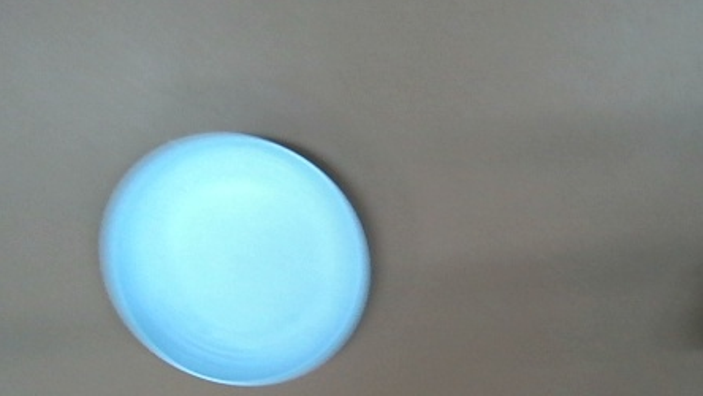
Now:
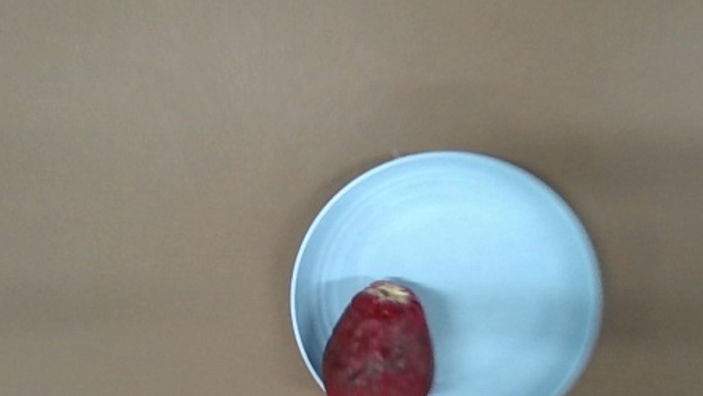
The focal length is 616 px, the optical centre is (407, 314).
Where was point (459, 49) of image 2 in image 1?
[218, 50]
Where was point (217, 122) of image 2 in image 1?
[24, 130]
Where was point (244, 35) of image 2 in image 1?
[34, 54]
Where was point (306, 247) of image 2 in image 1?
[112, 228]
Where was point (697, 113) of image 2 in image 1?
[423, 83]
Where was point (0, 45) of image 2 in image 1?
out of view
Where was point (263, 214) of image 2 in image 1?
[79, 205]
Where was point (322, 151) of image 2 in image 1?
[119, 146]
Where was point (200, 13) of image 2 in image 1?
out of view
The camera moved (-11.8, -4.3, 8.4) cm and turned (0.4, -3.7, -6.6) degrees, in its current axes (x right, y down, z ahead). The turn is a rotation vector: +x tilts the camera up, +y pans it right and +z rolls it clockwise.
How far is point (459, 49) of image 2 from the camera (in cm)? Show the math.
In image 1: (218, 50)
Lens distortion: small
With the camera's turn undone = (218, 50) rotated by (-0.4, 3.7, 6.6) degrees = (292, 42)
Parallax in x = 292 - 459 = -167 px
Pixels from centre = 292 - 407 = -115 px
Depth = (focal length * move right - pixels from centre * move ahead) / parallax = (616 * (-11.8) - (-115) * 8.4) / (-167) = (-7268.8 - (-966)) / (-167) = -6302.8 / (-167) = 37.7 cm
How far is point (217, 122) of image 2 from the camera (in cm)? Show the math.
In image 1: (24, 130)
Lens distortion: small
With the camera's turn undone = (24, 130) rotated by (-0.4, 3.7, 6.6) degrees = (100, 102)
Parallax in x = 100 - 217 = -117 px
Pixels from centre = 100 - 407 = -307 px
Depth = (focal length * move right - pixels from centre * move ahead) / parallax = (616 * (-11.8) - (-307) * 8.4) / (-117) = (-7268.8 - (-2578.8)) / (-117) = -4690 / (-117) = 40.1 cm
